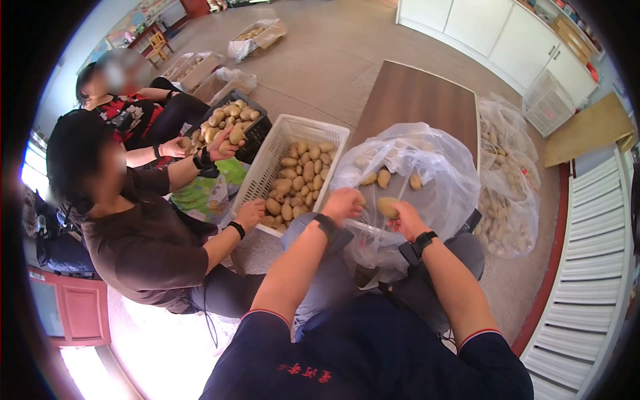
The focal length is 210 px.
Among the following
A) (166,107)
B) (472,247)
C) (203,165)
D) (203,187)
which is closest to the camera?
(472,247)

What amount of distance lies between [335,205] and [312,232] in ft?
0.32

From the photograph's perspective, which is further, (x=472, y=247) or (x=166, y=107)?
(x=166, y=107)

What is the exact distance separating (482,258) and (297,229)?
1.712 feet

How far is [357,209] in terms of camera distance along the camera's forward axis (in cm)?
58.3

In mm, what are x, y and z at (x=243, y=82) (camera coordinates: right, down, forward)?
(-582, -812, 1029)

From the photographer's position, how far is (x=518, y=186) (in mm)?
819

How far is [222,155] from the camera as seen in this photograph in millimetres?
557

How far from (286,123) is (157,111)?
78.0cm

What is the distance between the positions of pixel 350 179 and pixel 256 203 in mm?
335

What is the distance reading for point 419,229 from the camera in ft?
1.59

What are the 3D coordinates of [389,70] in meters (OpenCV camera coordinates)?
(0.280, -0.710, 0.844)

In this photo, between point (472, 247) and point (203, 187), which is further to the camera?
point (203, 187)

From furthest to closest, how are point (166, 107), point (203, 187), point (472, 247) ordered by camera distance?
point (166, 107) > point (203, 187) > point (472, 247)

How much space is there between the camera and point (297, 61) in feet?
4.16

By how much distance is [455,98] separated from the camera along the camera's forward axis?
0.81 meters

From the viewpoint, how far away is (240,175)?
0.80 m

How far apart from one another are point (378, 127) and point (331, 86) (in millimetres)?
651

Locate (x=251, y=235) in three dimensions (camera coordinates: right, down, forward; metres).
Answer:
(-0.410, 0.126, 0.949)

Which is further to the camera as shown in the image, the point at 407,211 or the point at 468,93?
the point at 468,93

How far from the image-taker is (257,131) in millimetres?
827

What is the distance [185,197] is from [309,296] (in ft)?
1.80

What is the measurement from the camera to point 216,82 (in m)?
1.18
